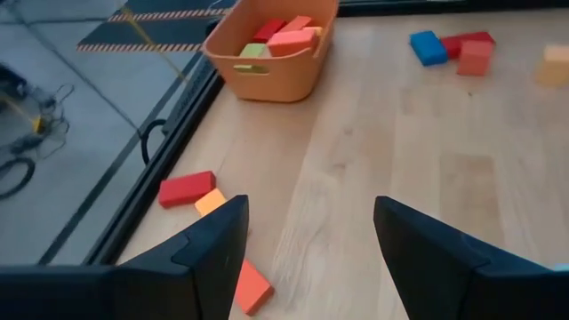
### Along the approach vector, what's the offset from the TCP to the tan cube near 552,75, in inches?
9.2 inches

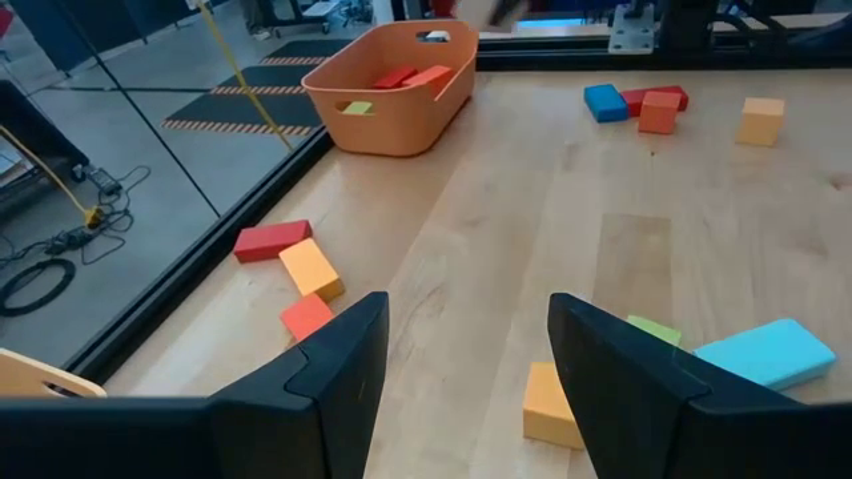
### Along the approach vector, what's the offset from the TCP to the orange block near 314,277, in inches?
7.5 inches

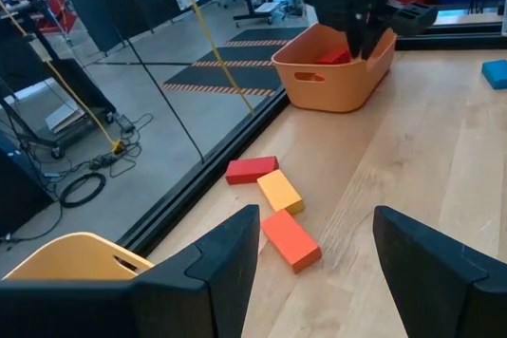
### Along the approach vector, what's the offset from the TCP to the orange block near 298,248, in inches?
5.2 inches

